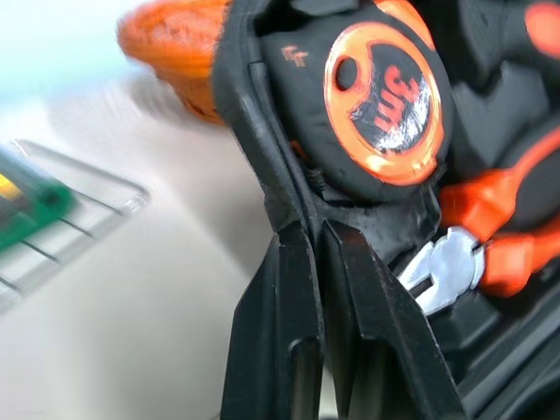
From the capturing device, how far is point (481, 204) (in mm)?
123

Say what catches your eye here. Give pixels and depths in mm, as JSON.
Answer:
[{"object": "tape measure", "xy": [386, 101], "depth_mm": 103}]

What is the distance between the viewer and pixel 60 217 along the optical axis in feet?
0.67

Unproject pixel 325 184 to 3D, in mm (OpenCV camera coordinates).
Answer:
(12, -7, 96)

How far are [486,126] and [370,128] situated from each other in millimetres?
52

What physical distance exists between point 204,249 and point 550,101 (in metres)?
0.16

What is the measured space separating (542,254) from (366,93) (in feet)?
0.30

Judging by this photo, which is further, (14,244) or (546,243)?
(14,244)

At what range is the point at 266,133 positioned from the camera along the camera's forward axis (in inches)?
3.45

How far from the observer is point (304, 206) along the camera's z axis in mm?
91

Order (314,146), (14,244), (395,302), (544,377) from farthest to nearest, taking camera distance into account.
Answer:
(14,244)
(544,377)
(314,146)
(395,302)

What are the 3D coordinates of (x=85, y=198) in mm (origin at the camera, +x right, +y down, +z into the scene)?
(-114, -7, 219)

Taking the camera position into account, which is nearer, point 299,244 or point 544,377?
point 299,244

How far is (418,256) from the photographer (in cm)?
11.6

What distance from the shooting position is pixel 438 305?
0.384 feet

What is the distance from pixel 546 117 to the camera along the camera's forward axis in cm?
13.4

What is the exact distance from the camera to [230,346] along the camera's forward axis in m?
0.06
